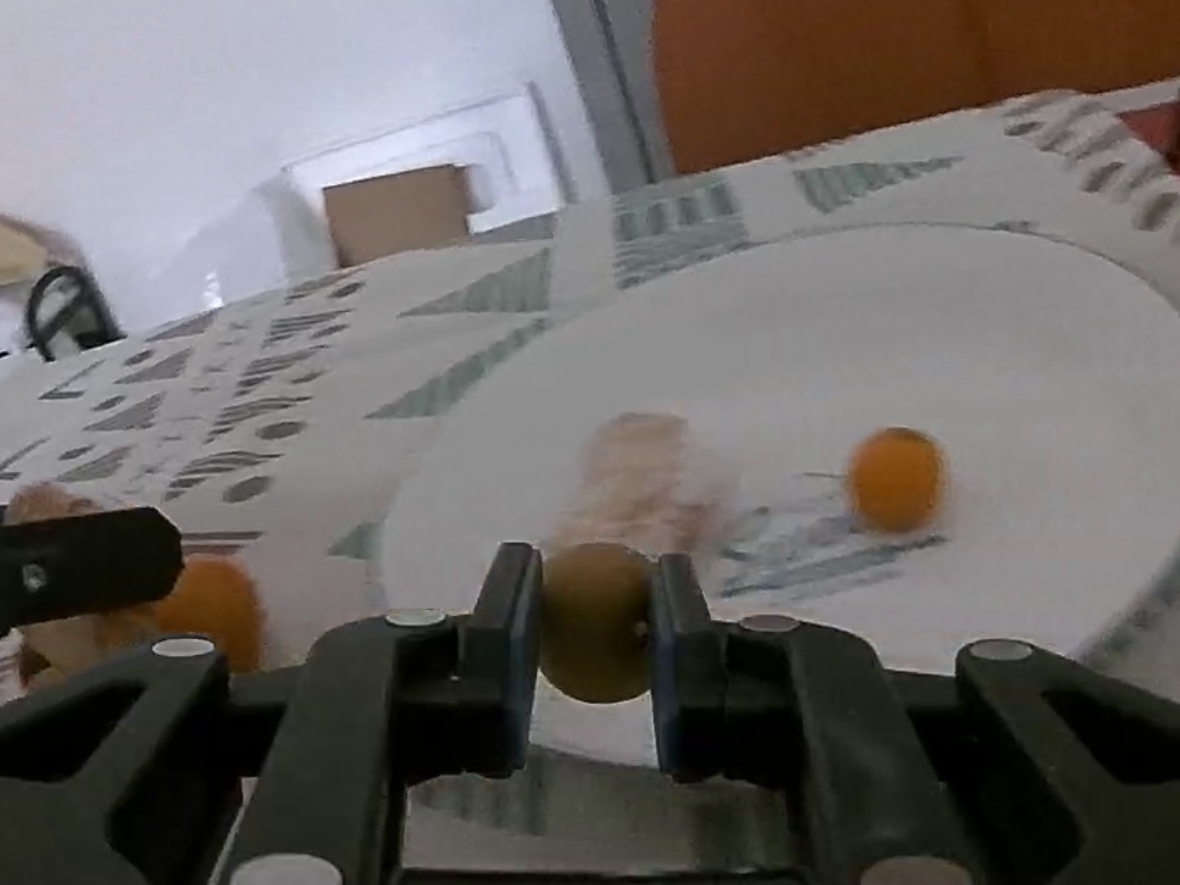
How wide does the small orange at (897, 479) measure? Tell me briefly.

The width of the small orange at (897, 479) is 23 mm.

Depth to the white plate at (1064, 387), please. Tell me briefly.

From the viewpoint of this photo, the white plate at (1064, 387) is 253 mm away.

